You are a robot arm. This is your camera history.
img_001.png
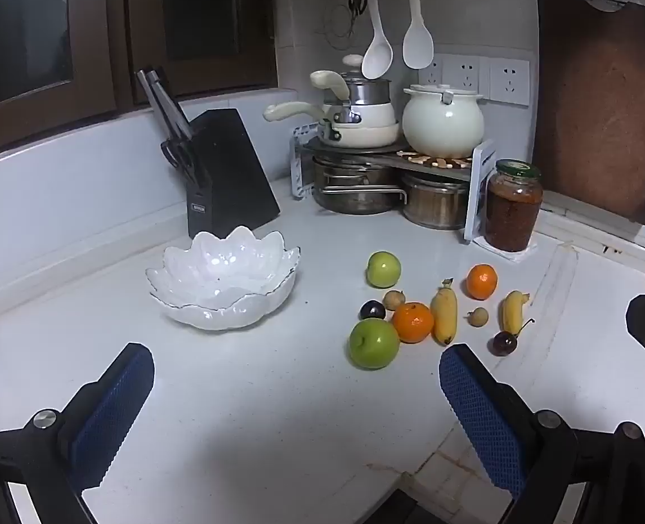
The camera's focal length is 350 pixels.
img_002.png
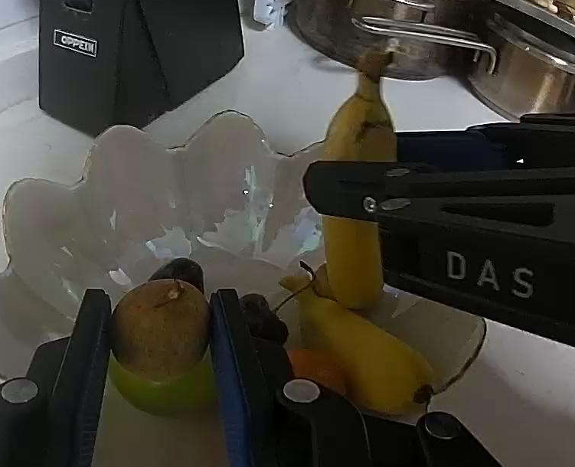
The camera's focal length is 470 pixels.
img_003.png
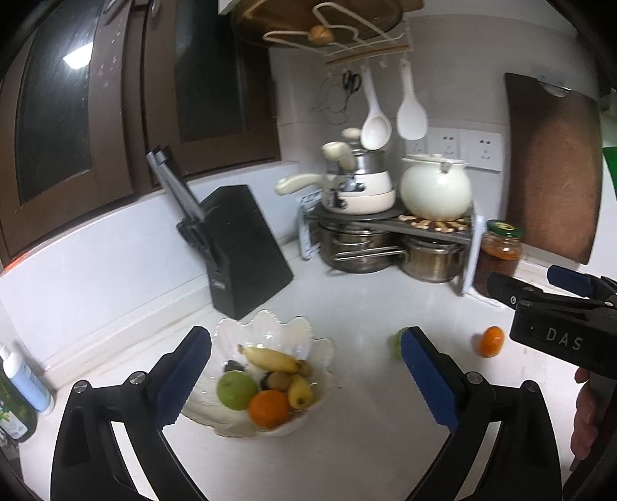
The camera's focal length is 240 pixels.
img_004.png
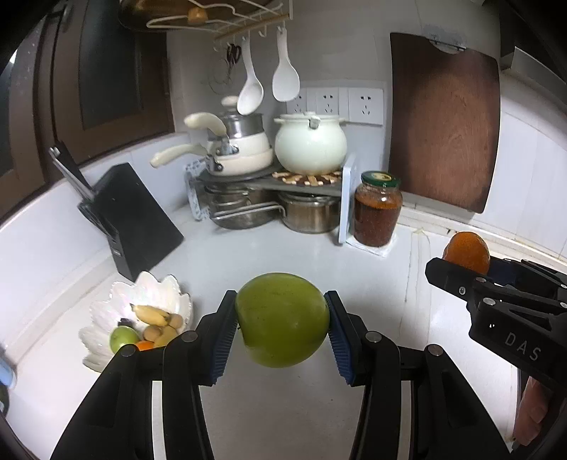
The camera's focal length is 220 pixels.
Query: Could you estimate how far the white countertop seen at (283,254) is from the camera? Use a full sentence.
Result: The image puts the white countertop seen at (283,254) at a depth of 17.3 inches.
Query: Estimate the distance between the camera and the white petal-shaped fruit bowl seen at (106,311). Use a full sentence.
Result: Relative to the camera, the white petal-shaped fruit bowl seen at (106,311) sits at a depth of 10.1 inches.
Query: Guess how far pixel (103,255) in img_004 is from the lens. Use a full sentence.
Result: Seen from the camera, pixel (103,255) in img_004 lies at a depth of 15.2 inches.
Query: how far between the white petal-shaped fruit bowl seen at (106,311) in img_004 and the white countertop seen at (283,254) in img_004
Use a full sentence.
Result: The distance separating the white petal-shaped fruit bowl seen at (106,311) in img_004 and the white countertop seen at (283,254) in img_004 is roughly 14.0 inches.
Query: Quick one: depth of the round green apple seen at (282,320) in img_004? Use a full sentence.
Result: Seen from the camera, the round green apple seen at (282,320) in img_004 lies at a depth of 3.3 inches.
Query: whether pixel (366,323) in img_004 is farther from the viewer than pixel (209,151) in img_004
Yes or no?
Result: No.
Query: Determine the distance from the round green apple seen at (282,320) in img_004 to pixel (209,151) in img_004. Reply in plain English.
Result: Straight-line distance, the round green apple seen at (282,320) in img_004 to pixel (209,151) in img_004: 18.4 inches.
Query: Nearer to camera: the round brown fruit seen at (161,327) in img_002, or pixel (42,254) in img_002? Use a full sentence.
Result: The nearer to the camera, of the round brown fruit seen at (161,327) in img_002 and pixel (42,254) in img_002, is the round brown fruit seen at (161,327) in img_002.
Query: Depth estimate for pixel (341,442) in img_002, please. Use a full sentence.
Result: The z-distance from the camera to pixel (341,442) in img_002 is 2.8 inches.
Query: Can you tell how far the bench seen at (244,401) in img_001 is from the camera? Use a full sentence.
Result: The camera is separated from the bench seen at (244,401) in img_001 by 12.3 inches.
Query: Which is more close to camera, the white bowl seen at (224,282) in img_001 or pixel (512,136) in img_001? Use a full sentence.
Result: Comparing the white bowl seen at (224,282) in img_001 with pixel (512,136) in img_001, the nearer to the camera is the white bowl seen at (224,282) in img_001.
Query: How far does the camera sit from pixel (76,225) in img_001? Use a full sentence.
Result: The distance from the camera to pixel (76,225) in img_001 is 19.3 inches.
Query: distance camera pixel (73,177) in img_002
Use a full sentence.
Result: Seen from the camera, pixel (73,177) in img_002 lies at a depth of 10.9 inches.
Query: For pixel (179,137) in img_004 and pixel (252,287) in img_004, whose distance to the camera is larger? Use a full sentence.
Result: Between pixel (179,137) in img_004 and pixel (252,287) in img_004, the greater distance from the camera belongs to pixel (179,137) in img_004.
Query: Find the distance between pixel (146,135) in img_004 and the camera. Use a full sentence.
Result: The distance between the camera and pixel (146,135) in img_004 comes out to 18.4 inches.
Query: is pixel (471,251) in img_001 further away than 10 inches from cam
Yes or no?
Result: Yes.
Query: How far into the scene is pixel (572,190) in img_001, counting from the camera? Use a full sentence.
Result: In camera coordinates, pixel (572,190) in img_001 has a depth of 20.1 inches.
